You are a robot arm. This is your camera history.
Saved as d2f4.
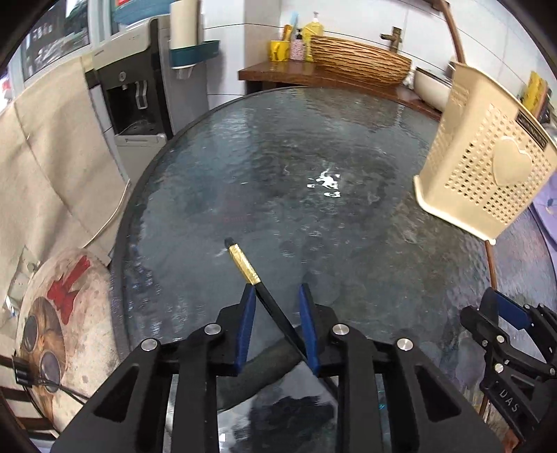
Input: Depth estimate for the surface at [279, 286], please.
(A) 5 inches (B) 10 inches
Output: (A)
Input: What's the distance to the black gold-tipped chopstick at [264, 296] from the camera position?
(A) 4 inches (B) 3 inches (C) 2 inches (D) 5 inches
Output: (D)
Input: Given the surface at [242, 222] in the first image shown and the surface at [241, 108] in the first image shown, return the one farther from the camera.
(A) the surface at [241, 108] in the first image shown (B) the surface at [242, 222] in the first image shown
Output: (A)
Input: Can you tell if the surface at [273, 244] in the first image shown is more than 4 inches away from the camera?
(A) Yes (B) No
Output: (A)
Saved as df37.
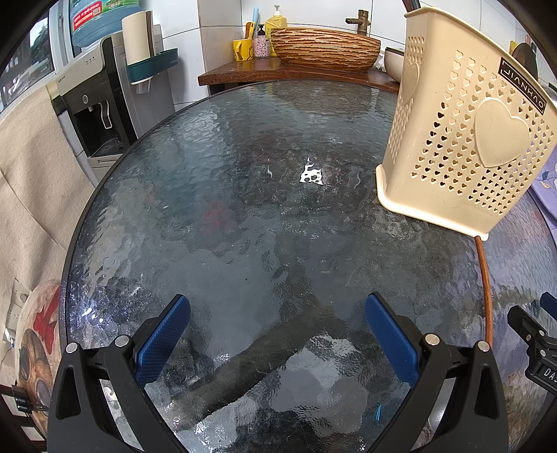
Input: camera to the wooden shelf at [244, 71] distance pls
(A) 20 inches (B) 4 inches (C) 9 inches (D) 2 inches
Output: (A)
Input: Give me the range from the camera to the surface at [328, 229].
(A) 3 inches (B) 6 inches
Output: (B)
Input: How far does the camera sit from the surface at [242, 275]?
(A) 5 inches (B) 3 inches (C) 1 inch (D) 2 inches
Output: (A)
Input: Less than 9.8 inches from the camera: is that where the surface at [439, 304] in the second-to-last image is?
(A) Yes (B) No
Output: (A)
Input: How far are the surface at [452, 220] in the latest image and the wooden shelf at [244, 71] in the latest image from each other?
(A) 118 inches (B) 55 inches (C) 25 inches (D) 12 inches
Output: (C)
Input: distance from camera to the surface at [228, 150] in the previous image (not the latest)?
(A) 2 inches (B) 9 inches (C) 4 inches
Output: (B)
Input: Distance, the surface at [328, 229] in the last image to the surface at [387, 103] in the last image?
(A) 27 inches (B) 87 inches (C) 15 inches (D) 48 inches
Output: (C)
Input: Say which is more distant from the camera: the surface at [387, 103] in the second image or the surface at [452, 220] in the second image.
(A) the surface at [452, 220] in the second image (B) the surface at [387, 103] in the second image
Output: (B)
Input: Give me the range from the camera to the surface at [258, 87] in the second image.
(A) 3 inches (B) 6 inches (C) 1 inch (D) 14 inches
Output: (D)
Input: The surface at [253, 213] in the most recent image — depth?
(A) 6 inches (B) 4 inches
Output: (A)
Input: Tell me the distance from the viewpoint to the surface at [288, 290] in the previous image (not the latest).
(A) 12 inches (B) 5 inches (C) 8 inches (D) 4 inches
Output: (B)
